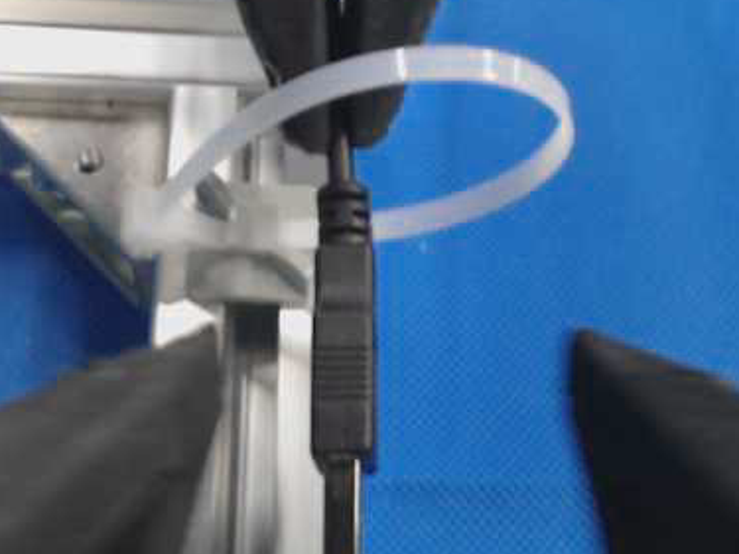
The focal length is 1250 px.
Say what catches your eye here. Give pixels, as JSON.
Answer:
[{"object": "wire", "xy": [339, 373]}]

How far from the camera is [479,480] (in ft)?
0.70

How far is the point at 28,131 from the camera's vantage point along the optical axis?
0.682ft

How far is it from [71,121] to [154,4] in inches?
1.04

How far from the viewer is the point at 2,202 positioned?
23.1 cm

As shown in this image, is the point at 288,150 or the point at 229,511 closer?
the point at 229,511

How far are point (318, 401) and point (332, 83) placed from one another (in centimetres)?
3.9

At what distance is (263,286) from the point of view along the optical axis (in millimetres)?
188

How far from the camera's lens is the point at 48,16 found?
21.7cm

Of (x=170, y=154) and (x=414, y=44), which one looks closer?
(x=414, y=44)

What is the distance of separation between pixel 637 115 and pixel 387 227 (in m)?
0.09

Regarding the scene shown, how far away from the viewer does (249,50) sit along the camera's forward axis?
0.704ft

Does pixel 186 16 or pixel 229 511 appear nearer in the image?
pixel 229 511

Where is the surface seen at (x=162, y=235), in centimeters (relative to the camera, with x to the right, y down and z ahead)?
(-3.1, -0.6, 18.6)

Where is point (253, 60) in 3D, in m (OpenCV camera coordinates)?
(-0.020, -0.037, 0.214)

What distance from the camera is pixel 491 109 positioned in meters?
0.25

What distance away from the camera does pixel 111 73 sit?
0.21 meters
